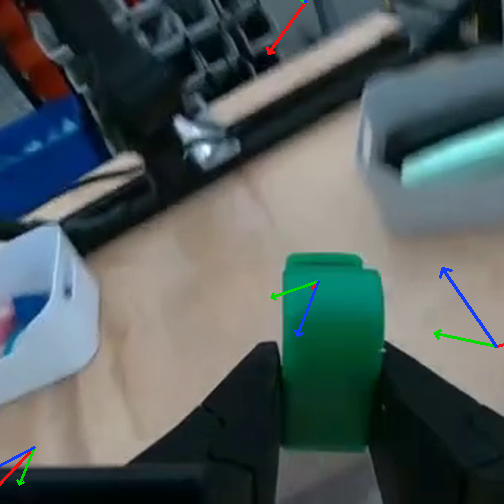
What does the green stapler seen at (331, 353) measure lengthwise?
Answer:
3.7 centimetres
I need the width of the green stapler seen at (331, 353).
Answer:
1.8 centimetres
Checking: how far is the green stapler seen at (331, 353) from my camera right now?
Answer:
8.8 centimetres
